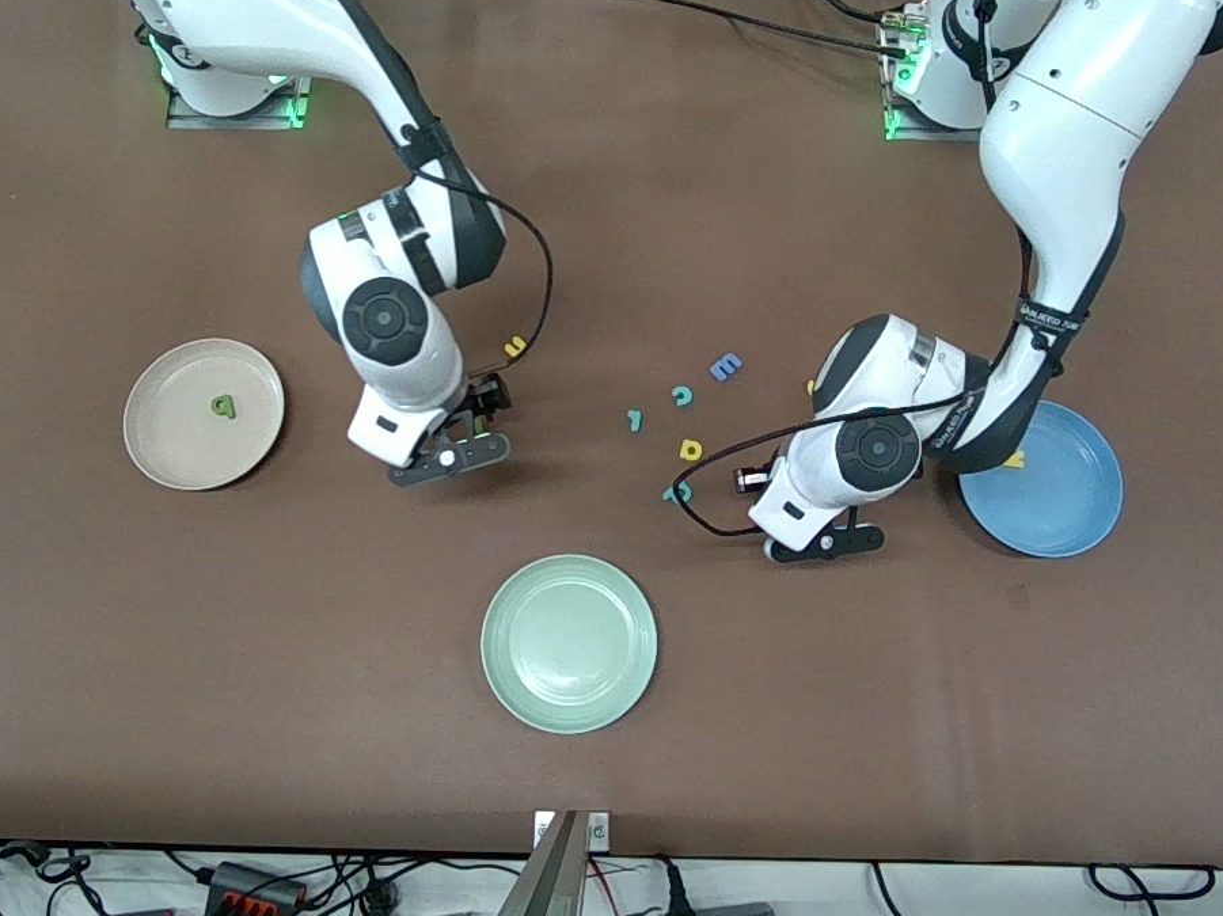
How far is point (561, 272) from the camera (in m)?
1.191
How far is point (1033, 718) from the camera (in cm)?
100.2
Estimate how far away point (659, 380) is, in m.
1.142
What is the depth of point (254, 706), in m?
1.010
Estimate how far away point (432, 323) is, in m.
0.712
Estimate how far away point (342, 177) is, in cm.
123.8
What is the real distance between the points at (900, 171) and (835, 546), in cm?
61.4
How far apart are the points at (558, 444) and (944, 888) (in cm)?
65.3
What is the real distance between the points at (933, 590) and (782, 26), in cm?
84.8
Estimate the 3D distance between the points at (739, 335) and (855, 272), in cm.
18.8
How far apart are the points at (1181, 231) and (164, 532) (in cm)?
139.0
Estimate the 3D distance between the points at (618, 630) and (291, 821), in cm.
41.4
